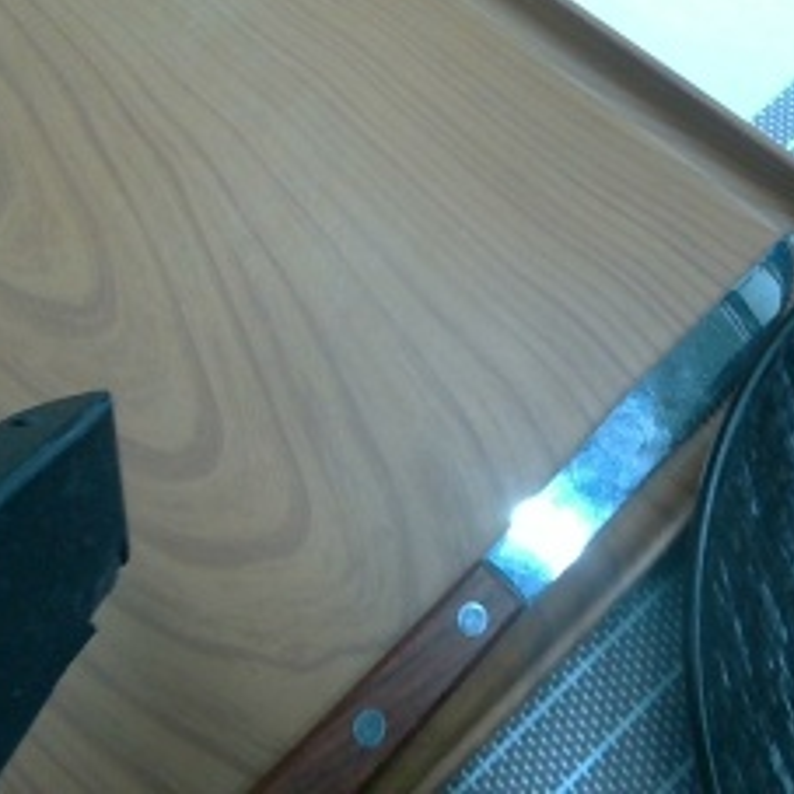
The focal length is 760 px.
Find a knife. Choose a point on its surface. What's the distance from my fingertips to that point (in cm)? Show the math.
Where the fingertips would meet: at (475, 418), depth ≈ 11.2 cm
Knife: at (687, 383), depth ≈ 16.8 cm
Ahead = object depth - fingertip depth = 16.8 - 11.2 = 5.6 cm
Right of the fingertips ≈ 5.1 cm
Down from the fingertips ≈ -0.4 cm
Distance = √(ahead² + right² + down²) = √(5.6² + 5.1² + (-0.4)²) = 7.6 cm
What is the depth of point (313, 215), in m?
0.191
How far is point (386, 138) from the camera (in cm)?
19.8
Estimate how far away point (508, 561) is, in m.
0.153
